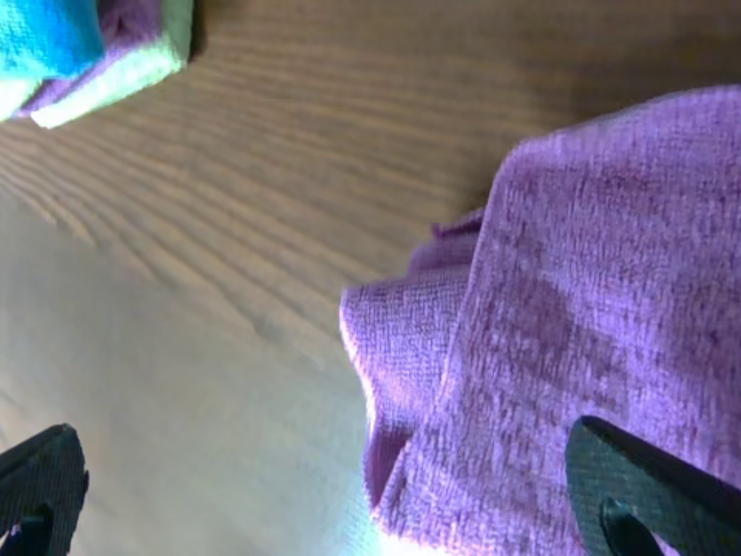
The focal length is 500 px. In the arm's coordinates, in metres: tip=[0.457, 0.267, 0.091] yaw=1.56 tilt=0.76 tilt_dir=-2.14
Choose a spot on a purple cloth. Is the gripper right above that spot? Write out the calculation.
Purple cloth: pixel (605, 301)
Spot straight below the gripper: (423, 402)
Offset right in the picture: about 0.039 m
Offset up in the picture: about 0.027 m
Picture right, in the arm's axes = (cos(yaw), sin(yaw)) = (cos(1.56), sin(1.56)) = (0.011, 1.000)
Picture up, in the arm's axes = (-sin(yaw), cos(yaw)) = (-1.000, 0.011)
Move = offset right * picture right + offset up * picture up = 0.039 * (0.011, 1.000) + 0.027 * (-1.000, 0.011) = (-0.027, 0.039) m
Goal = tip + move = (0.457, 0.267) + (-0.027, 0.039) = (0.430, 0.306) m
Distance to move = sqrt((-0.027)^2 + 0.039^2) = 0.047 m
Lined up (within 0.02 m)? 0.047 >= 0.02, so no
